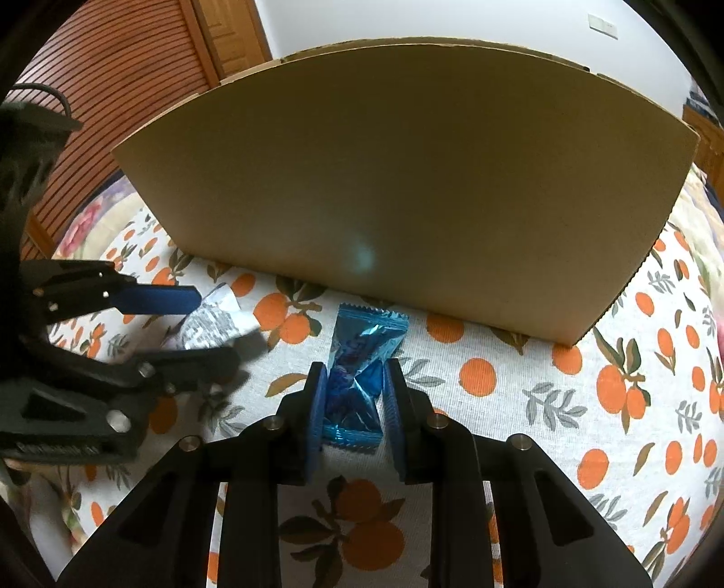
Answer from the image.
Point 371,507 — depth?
9.3 cm

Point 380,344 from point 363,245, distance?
4.4 cm

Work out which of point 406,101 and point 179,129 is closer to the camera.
point 406,101

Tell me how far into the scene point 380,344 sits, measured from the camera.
12.3 cm

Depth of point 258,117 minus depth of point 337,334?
-5.5 cm

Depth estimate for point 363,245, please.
11.8 cm

